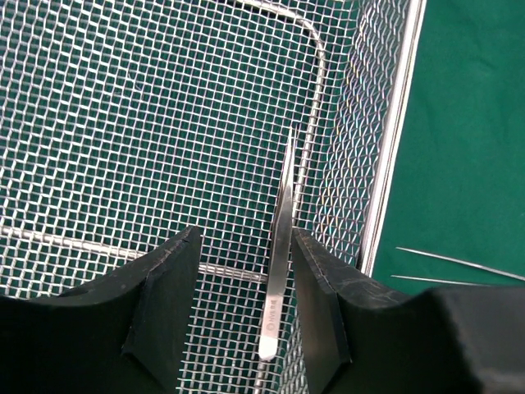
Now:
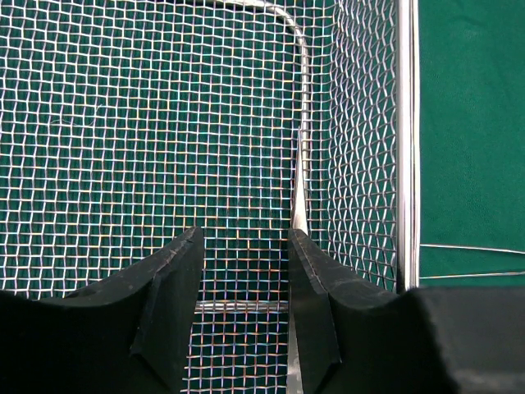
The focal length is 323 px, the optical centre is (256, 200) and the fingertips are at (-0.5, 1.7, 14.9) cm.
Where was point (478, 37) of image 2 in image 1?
[489, 78]
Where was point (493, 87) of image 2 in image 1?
[493, 124]
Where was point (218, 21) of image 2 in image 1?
[252, 25]
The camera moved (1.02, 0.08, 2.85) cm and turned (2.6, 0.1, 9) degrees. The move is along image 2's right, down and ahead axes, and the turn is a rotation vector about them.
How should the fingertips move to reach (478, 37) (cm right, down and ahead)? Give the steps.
In image 1: (489, 78)
Lens distortion: small
Corrected for the turn = (489, 78) rotated by (-2.6, -0.1, -9) degrees = (464, 61)
Shift in y = 61 - 37 = 24 px
Pixels from centre = 61 - 200 = -139 px
Depth = (focal length × move down - pixels from centre × move ahead) / shift = (323 × 0.08 - (-139) × 2.85) / 24 = (25.84 - (-396.15)) / 24 = 421.99 / 24 = 17.6 cm
Right of the camera ≈ 12.3 cm
Down from the camera ≈ -9.0 cm
Offset = (right, down, depth) - fingertips = (12.3, -9.0, 17.6) - (-0.5, 1.7, 14.9) = (12.8, -10.7, 2.7) cm
Is that point where the fingertips would close? no
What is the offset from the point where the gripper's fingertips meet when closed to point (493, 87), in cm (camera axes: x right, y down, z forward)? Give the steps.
In image 1: (493, 124)
Lens distortion: small
Corrected for the turn = (493, 124) rotated by (-2.6, -0.1, -9) degrees = (476, 104)
Shift in x = 476 - 493 = -17 px
Pixels from centre = 476 - 256 = 220 px
Depth = (focal length × move right - pixels from centre × move ahead) / shift = (323 × 1.02 - 220 × 2.85) / (-17) = (329.46 - 627) / (-17) = -297.54 / (-17) = 17.5 cm
Right of the camera ≈ 13.0 cm
Down from the camera ≈ -6.2 cm
Offset = (right, down, depth) - fingertips = (13.0, -6.2, 17.5) - (-0.5, 1.7, 14.9) = (13.5, -7.9, 2.6) cm
Is that point where the fingertips would close? no
